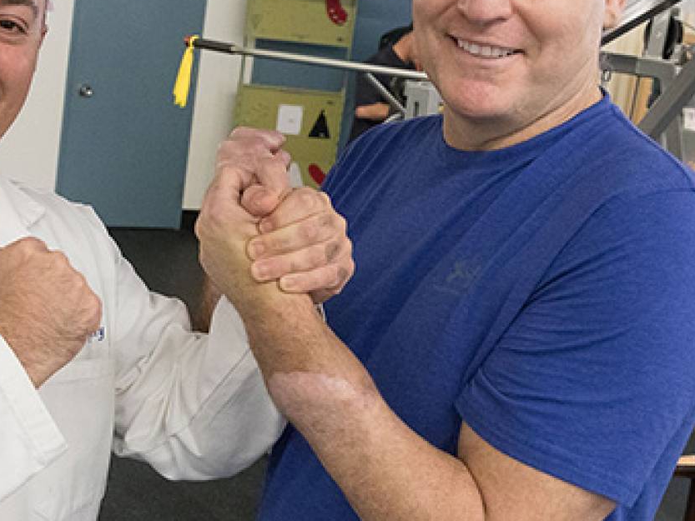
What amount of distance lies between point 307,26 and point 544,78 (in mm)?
6414

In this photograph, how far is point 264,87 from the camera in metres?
7.40

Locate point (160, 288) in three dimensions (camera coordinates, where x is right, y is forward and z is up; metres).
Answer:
(-1.11, 5.94, -0.17)

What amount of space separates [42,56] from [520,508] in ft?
20.9

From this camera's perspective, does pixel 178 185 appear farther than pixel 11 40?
Yes

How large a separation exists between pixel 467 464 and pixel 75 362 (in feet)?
1.78

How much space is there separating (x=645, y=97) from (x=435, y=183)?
6031 millimetres

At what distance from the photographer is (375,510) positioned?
3.18ft

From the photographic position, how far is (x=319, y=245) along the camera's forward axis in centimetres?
104

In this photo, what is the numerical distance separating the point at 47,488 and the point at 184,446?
0.23 meters

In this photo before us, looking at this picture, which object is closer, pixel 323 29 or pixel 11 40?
pixel 11 40

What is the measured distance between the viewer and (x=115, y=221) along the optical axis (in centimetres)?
730

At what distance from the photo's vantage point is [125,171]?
23.7 feet

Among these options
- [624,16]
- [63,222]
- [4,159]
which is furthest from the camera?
[4,159]

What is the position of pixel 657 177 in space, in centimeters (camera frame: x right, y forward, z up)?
(31, 106, 8)

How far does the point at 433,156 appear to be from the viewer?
1.30 m

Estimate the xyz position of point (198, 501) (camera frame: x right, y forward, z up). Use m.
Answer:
(-0.54, 3.67, -0.88)

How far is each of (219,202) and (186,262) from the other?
5.71 m

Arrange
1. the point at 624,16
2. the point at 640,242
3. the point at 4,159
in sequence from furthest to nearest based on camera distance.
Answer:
the point at 4,159 > the point at 624,16 > the point at 640,242

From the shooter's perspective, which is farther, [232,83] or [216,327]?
[232,83]

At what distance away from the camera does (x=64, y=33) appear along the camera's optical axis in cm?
673

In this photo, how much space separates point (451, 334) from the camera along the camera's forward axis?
3.62ft

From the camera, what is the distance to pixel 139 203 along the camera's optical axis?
7356 mm
